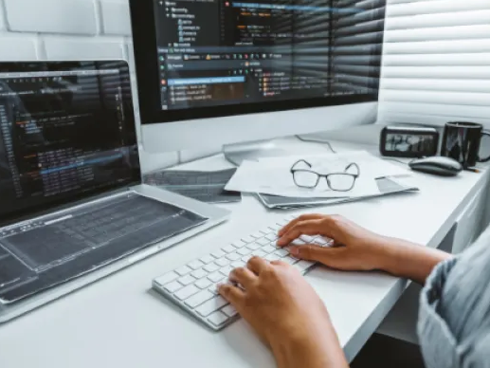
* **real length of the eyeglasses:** 0.135m
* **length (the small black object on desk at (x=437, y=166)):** 0.111m
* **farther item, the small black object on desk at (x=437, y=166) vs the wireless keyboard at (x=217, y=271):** The small black object on desk
